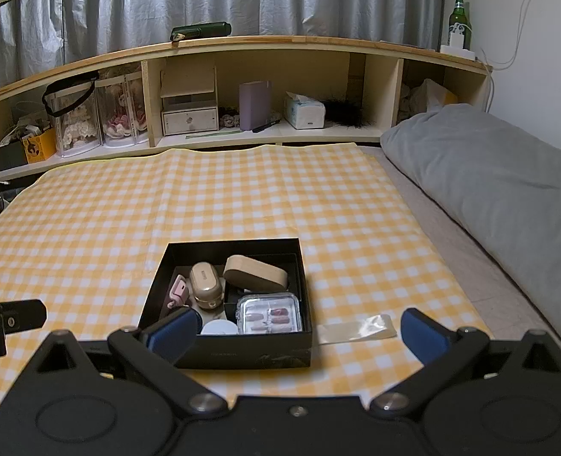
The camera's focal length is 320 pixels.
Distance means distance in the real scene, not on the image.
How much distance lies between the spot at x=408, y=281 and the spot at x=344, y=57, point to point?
Around 0.84 m.
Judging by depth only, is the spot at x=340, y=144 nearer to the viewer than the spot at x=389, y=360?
No.
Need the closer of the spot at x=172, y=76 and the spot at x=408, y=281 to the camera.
The spot at x=408, y=281.
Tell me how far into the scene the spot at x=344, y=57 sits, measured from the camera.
Around 0.95 m.
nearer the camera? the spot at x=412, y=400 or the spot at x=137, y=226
The spot at x=412, y=400.
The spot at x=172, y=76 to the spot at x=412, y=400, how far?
Around 0.97 m.
